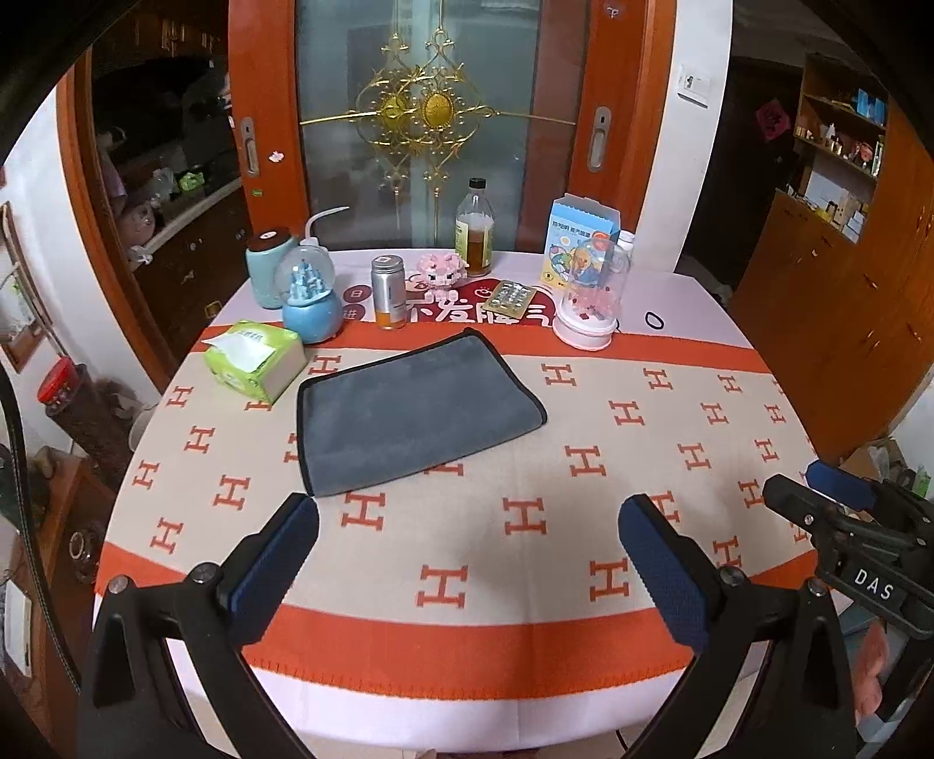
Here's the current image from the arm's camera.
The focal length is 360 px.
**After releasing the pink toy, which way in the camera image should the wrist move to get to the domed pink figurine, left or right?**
right

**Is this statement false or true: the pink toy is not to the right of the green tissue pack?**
false

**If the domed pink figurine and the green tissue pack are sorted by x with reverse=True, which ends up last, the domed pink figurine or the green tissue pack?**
the green tissue pack

